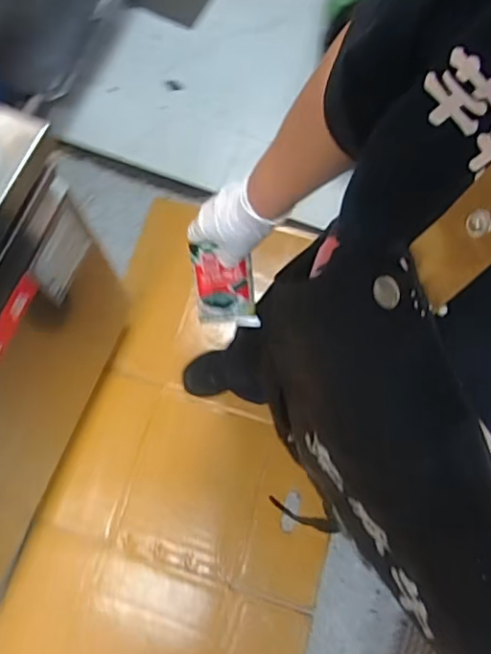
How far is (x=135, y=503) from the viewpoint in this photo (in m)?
1.248

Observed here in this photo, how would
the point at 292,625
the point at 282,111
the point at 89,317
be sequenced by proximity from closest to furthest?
the point at 292,625, the point at 89,317, the point at 282,111

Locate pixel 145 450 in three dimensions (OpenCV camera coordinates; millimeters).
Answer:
(-218, 263, 1276)

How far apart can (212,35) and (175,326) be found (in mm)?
804

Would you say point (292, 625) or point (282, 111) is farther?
point (282, 111)

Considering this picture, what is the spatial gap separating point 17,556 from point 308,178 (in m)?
1.094

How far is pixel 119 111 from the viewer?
4.810 ft

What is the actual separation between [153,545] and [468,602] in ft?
3.553

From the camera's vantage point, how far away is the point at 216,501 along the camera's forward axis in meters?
1.274

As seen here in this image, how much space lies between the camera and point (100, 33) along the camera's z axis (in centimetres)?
141.8

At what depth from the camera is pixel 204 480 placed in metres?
1.282

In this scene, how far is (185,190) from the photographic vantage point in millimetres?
1446

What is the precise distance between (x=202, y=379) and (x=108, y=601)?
18.92 inches

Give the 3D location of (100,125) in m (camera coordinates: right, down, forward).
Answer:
(-0.377, -0.523, 1.460)

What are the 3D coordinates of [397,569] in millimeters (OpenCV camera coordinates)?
(79, 126, 320)

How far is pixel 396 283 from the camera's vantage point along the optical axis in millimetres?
224

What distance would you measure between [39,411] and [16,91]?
29.47 inches

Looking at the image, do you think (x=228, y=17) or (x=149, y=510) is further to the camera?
(x=228, y=17)

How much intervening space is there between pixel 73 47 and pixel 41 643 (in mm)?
1342

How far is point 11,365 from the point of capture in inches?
50.97

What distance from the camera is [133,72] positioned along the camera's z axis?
1471 millimetres

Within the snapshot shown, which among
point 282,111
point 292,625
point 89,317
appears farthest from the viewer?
point 282,111

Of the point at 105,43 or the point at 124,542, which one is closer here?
the point at 124,542
